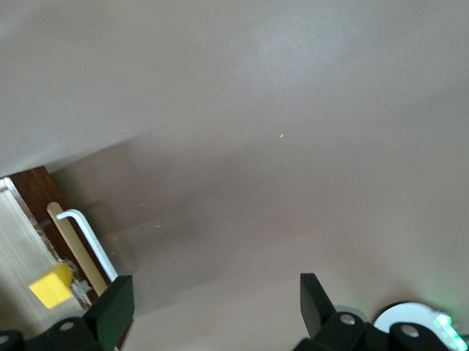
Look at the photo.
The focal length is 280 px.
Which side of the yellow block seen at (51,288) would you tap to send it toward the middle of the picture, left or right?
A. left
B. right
A.

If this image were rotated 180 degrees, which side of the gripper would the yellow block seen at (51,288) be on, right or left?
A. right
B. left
A.

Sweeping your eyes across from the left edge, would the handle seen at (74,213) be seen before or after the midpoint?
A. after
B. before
B.

